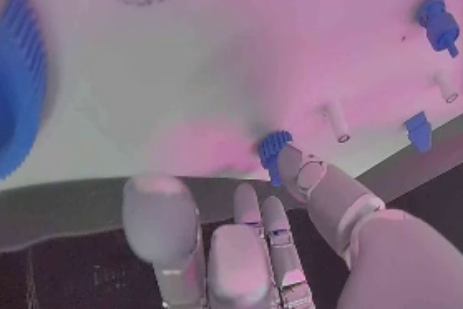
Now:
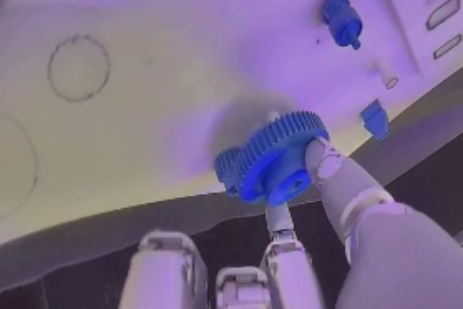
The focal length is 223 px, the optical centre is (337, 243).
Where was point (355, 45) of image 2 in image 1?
[453, 53]
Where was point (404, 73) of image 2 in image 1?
[459, 91]
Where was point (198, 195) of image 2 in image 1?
[230, 178]
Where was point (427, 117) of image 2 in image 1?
[454, 136]
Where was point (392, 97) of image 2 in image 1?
[439, 111]
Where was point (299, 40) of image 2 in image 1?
[388, 33]
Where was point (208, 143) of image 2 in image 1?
[259, 122]
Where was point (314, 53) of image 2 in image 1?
[395, 51]
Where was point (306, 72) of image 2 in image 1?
[379, 68]
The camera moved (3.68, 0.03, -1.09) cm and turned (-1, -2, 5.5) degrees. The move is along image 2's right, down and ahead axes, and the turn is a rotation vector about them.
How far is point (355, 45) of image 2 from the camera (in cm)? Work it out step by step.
Same point in image 1: (453, 53)
Lens distortion: too large to triangulate
Depth ≈ 8.5 cm
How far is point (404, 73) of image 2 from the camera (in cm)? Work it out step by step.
Same point in image 1: (459, 91)
Lens distortion: too large to triangulate
Depth ≈ 16.3 cm
